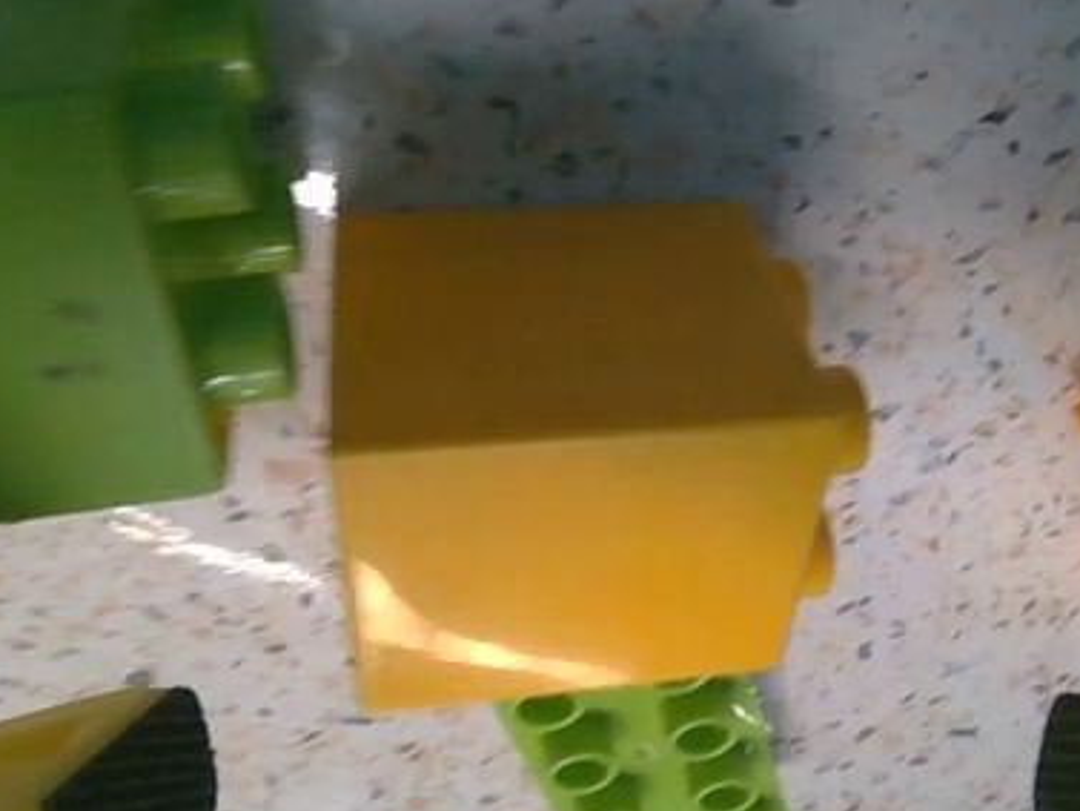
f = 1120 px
> Pick the item nearer the photo's right edge: the yellow plastic brick at pixel 565,457 or the big green plastic brick at pixel 7,213?
the yellow plastic brick
> To move the view from the yellow plastic brick at pixel 565,457 over to the big green plastic brick at pixel 7,213, should the camera pan right or left?
left
> If objects in the photo were listed from top to bottom, which of the big green plastic brick at pixel 7,213 or the yellow plastic brick at pixel 565,457 would come later?
the yellow plastic brick
